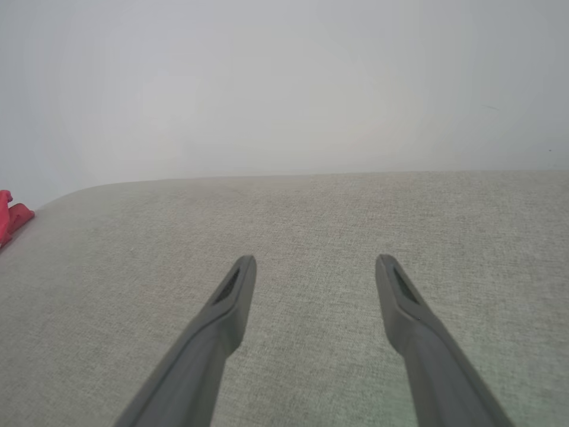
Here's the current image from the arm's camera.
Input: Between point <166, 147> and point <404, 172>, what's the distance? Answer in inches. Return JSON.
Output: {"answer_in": 19.8}
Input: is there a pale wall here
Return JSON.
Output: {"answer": true}
